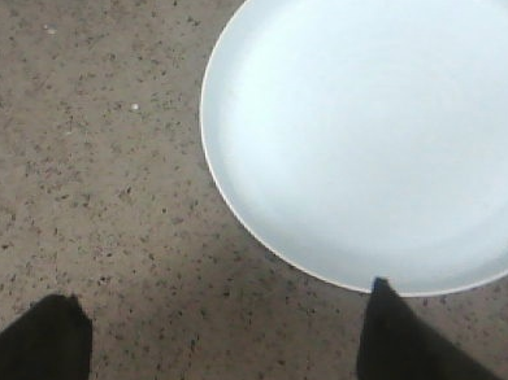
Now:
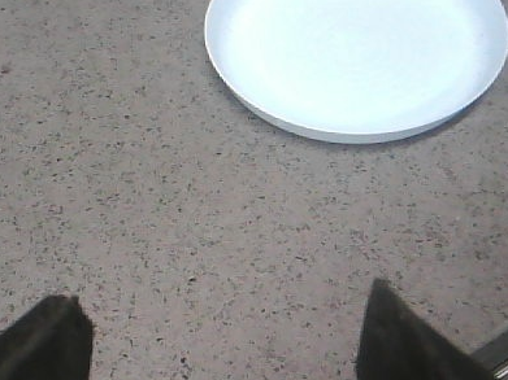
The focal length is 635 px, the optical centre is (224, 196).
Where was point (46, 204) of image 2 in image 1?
hidden
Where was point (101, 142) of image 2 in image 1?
[83, 270]
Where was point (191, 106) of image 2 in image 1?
[190, 216]
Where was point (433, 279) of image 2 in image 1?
out of view
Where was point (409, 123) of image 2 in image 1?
[466, 254]
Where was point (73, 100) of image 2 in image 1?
[44, 205]
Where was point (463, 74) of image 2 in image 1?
out of view
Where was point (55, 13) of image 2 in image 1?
[11, 61]
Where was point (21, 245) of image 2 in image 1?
out of view
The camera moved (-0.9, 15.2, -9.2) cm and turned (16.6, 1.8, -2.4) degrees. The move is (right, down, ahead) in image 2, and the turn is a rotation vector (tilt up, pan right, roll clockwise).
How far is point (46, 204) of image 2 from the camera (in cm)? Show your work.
Same point in image 1: hidden, so can't triangulate
Depth ≈ 35.2 cm
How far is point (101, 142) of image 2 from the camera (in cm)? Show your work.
Same point in image 1: (83, 270)
Lens distortion: small
Corrected for the turn = (83, 270) rotated by (-16.6, -1.8, 2.4) degrees = (42, 463)
Parallax in y = 463 - 142 = 321 px
Pixels from centre = 463 - 196 = 267 px
Depth = (focal length × move down - pixels from centre × move ahead) / parallax = (635 × 15.2 - 267 × (-9.2)) / 321 = (9652 - (-2456.4)) / 321 = 12108.4 / 321 = 37.7 cm
